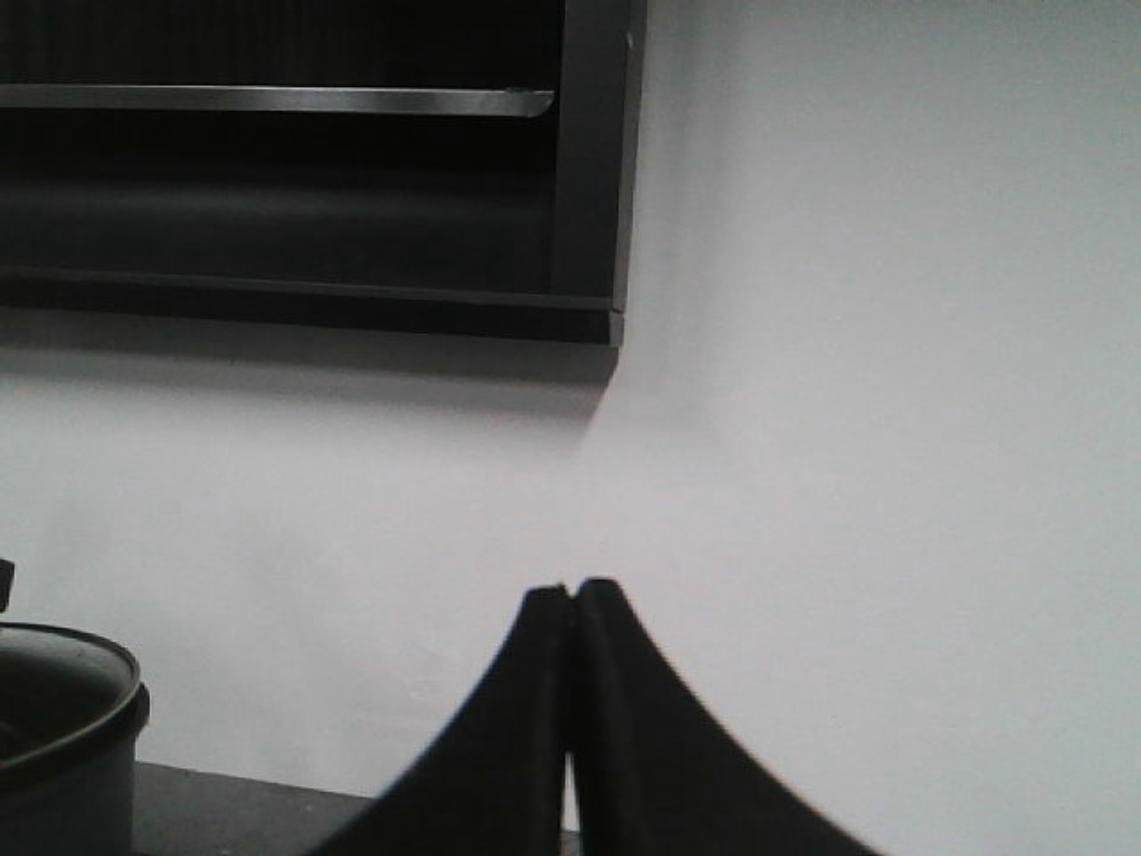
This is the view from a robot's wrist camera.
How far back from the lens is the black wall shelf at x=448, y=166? 519 millimeters, roughly.
